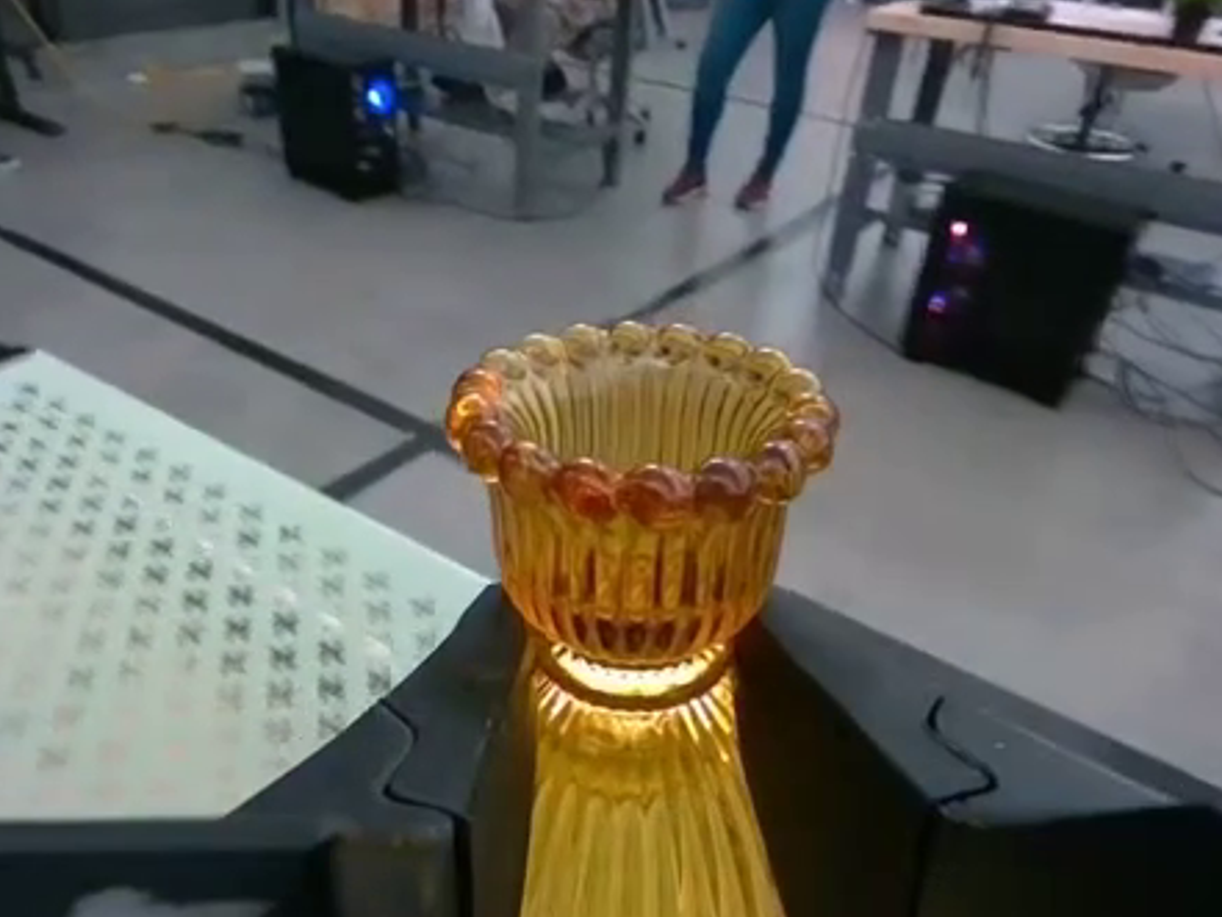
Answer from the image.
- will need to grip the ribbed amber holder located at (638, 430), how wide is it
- approx. 37 mm
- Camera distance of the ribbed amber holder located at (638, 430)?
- approx. 104 mm
